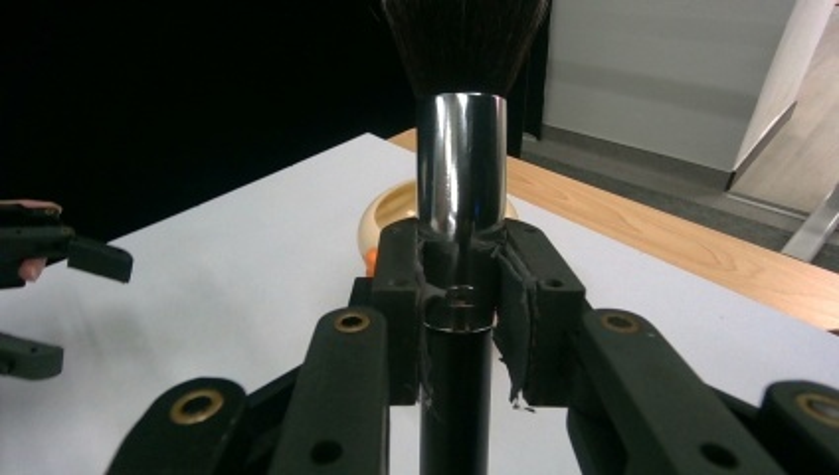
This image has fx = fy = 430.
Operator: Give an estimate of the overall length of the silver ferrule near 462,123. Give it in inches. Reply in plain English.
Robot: From one end to the other, the silver ferrule near 462,123 is roughly 1.2 inches.
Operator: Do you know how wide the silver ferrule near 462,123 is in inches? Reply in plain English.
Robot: From the image, the width of the silver ferrule near 462,123 is estimated at 0.7 inches.
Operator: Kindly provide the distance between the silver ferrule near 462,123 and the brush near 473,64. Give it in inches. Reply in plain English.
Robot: From the silver ferrule near 462,123 to the brush near 473,64 it is 0.5 inches.
